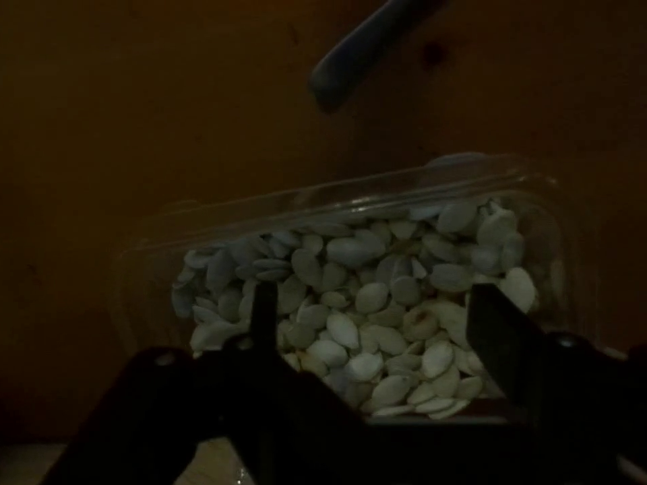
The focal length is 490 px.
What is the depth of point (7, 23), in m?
0.235
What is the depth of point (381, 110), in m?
0.220
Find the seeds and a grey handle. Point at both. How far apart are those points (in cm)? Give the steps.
Seeds: pixel (344, 330), depth: about 22.1 cm
Grey handle: pixel (364, 54), depth: about 20.7 cm
Offset across the image: about 11.8 cm
Depth offset = 22.1 - 20.7 = 1.4 cm
Straight-line distance = sqrt(offset across the image^2 + depth offset^2) = sqrt(11.8^2 + 1.4^2) = 11.9 cm
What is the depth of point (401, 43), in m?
0.208
